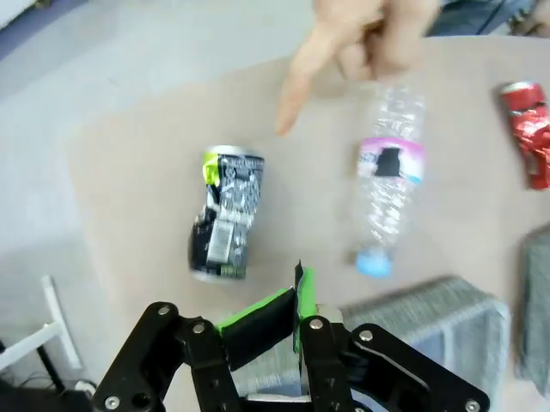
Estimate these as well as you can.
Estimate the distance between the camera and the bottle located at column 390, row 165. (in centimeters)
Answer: 23.7
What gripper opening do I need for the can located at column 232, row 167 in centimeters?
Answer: 4.2
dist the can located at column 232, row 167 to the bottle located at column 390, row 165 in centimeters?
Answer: 12.6
